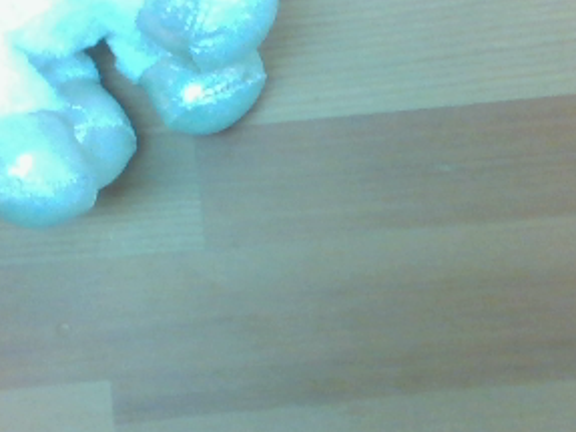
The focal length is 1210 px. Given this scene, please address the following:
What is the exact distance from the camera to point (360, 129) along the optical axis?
1.415 ft

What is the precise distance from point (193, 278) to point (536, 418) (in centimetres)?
13.0

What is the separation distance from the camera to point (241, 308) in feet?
1.42

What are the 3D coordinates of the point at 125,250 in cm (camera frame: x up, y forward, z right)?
(-1.2, 43.3, -5.8)

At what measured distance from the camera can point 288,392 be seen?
1.413 feet

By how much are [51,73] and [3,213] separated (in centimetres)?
5.9

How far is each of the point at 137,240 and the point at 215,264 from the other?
29 millimetres

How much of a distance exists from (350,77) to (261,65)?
40 mm

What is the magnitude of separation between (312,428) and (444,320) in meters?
0.06

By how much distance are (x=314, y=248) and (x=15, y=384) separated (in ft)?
0.38

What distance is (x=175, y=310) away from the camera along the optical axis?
43.2 centimetres

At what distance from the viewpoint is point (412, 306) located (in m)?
0.43

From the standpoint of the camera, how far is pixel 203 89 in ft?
1.28

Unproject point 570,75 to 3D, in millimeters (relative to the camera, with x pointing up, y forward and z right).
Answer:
(50, 430, 100)

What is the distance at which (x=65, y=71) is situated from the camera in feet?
1.32

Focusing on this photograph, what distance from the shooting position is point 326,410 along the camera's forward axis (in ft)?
1.41

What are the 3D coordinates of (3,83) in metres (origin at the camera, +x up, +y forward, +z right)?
(0.039, 0.361, -0.085)

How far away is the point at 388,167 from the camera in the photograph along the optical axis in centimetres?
43.1
